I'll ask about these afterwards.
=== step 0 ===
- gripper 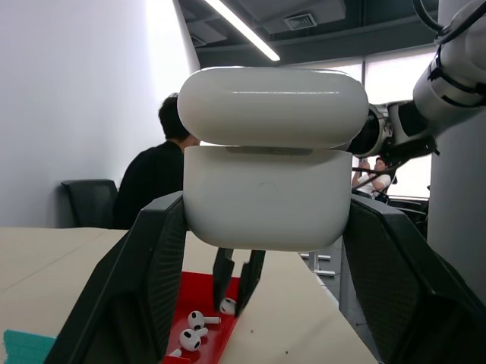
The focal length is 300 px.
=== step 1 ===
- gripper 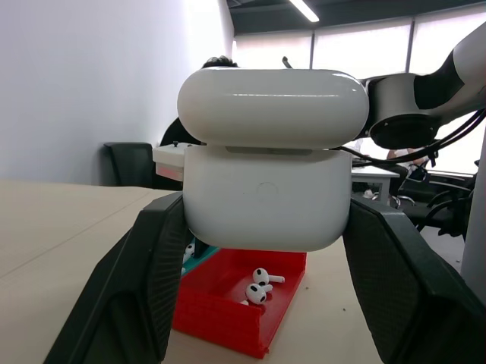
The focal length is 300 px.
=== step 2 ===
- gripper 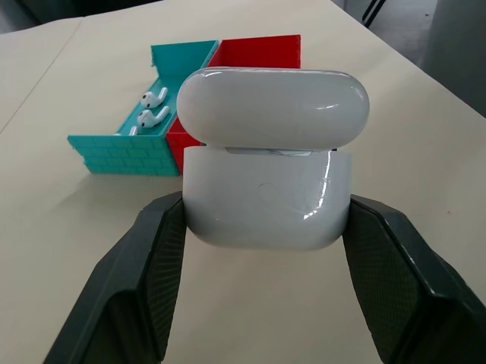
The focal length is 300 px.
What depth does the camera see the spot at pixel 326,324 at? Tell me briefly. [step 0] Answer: 0.332 m.
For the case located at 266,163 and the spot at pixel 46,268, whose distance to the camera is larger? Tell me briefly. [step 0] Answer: The spot at pixel 46,268 lies farther out.
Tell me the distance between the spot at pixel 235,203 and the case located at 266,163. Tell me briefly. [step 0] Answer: That's roughly 0.015 m.
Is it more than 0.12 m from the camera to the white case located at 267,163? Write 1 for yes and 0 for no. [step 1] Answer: 0
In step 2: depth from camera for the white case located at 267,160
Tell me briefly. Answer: Around 0.085 m.
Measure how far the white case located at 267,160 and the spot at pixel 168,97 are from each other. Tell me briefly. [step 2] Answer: I get 0.258 m.
